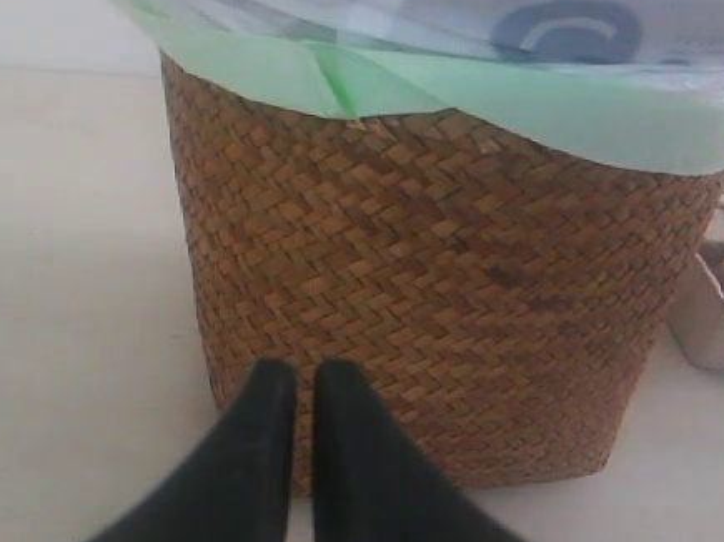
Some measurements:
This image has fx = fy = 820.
When the surface at (85, 218) and the surface at (603, 541) are compared by distance to the camera, the closer is the surface at (603, 541).
The distance from the camera to the surface at (350, 416) is 3.8 inches.
The additional distance from the camera to the surface at (173, 283), beyond the surface at (242, 443), is 10.9 inches.
The distance from the camera to the surface at (162, 321) is 13.7 inches.
From the viewpoint of this photo, the surface at (105, 271) is 14.6 inches away.
The vector from the surface at (162, 321) to the surface at (242, 443) has a length of 10.4 inches.
